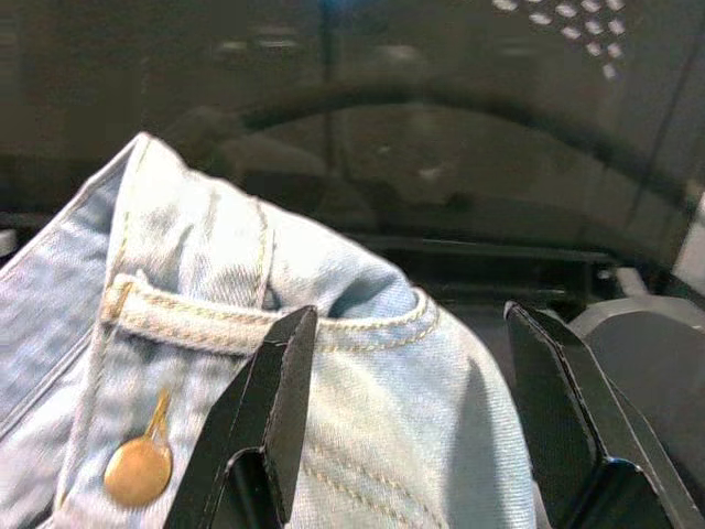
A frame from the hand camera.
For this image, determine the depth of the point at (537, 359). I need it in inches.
3.6 in.

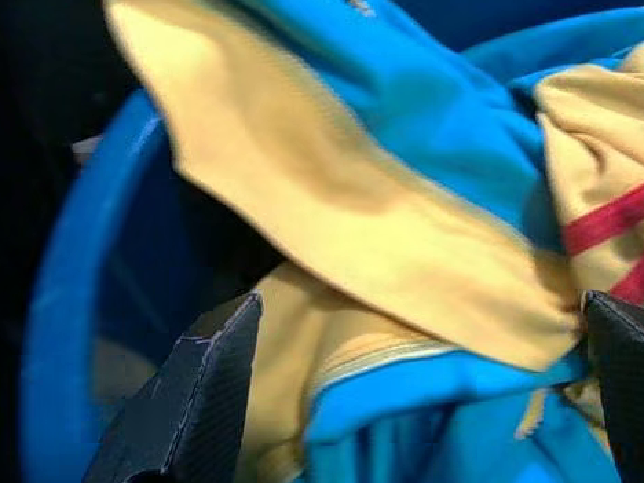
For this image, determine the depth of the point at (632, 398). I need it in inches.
3.4 in.

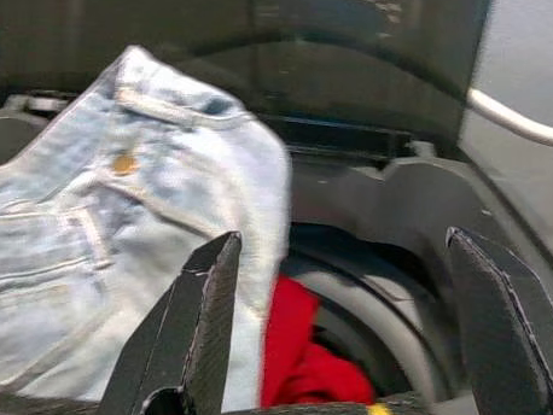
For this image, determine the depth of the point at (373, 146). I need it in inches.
17.7 in.

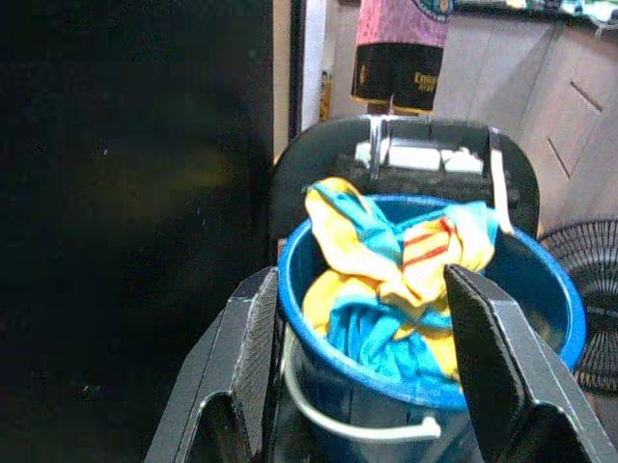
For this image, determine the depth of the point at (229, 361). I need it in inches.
3.0 in.

